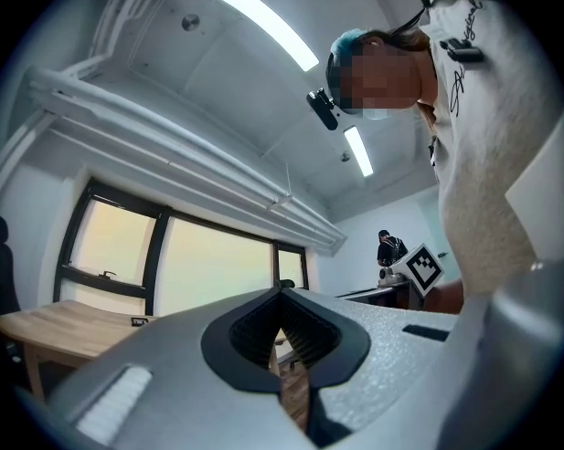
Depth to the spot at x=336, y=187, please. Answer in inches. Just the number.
136.7
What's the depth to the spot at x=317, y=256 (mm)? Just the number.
2849
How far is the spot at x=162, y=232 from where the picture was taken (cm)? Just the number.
114.3
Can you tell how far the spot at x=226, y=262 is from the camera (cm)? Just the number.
170.0
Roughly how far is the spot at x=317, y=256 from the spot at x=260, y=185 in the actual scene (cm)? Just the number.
206.5
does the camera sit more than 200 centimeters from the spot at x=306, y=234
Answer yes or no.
Yes.
